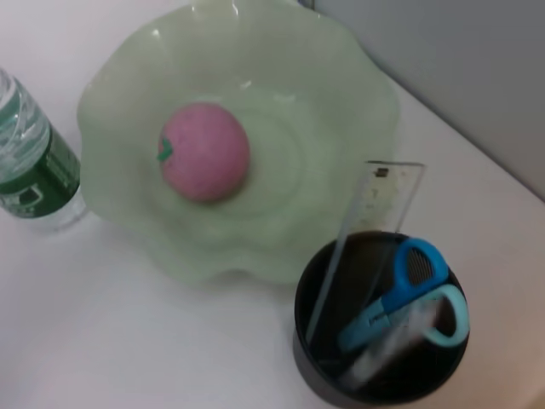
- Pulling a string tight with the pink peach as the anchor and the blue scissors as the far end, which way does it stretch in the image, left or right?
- right
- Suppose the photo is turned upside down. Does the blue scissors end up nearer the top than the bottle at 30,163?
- yes
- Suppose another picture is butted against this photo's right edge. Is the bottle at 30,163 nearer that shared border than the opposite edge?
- no
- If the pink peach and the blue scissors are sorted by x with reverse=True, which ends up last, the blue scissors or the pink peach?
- the pink peach
